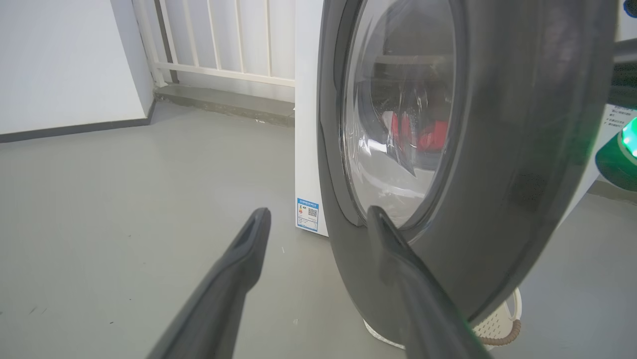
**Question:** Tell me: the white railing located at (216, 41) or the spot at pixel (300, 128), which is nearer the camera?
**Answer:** The nearer one is the spot at pixel (300, 128).

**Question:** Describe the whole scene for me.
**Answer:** A front-loading washing machine stands on a smooth grey floor with its dark-rimmed door swung open, and something red shows through the door's window. A white railing and a white wall are behind and to the left. Two dark gripper fingers reach in from the bottom, and a green light glows at the right edge.

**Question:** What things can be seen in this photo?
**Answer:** A washing machine with its door open, a white railing, a white wall, a grey floor, part of a light-coloured basket and the gripper's dark fingers.

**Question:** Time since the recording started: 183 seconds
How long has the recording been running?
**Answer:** 183 seconds

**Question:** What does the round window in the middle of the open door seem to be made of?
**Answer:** It seems to be made of clear glass or plastic.

